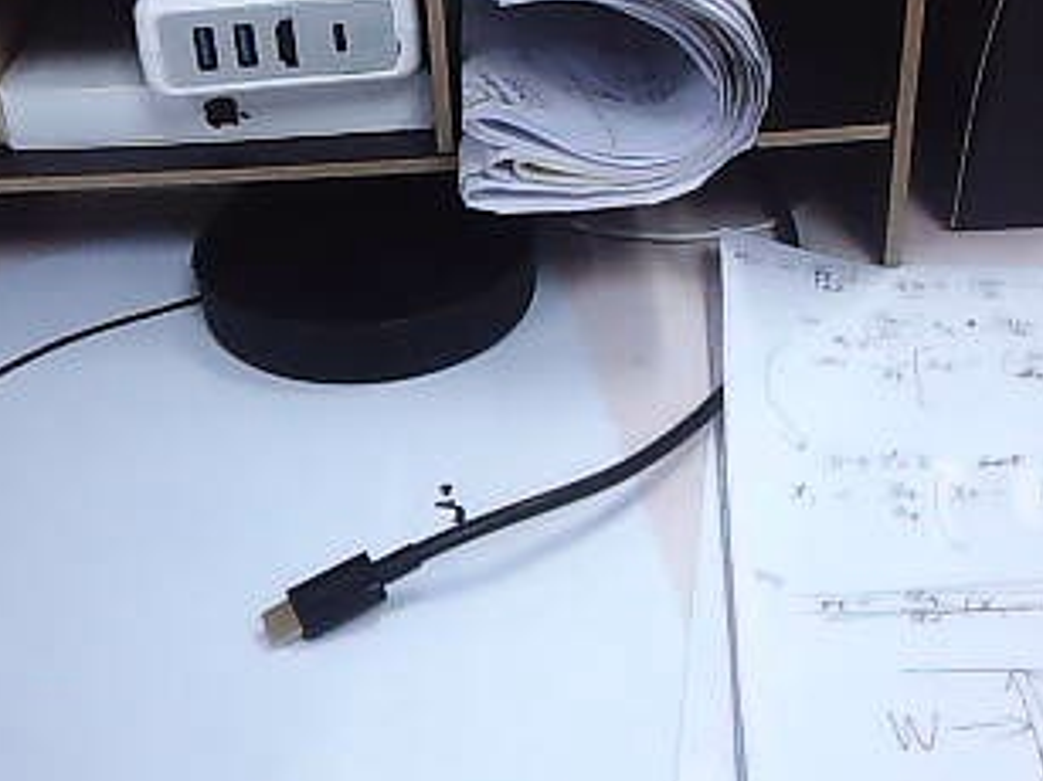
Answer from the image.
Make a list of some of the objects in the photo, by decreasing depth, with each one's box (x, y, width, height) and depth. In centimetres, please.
black round base: [194, 177, 343, 207]; 42.1 cm
black USB cable: [262, 387, 462, 258]; 32.8 cm

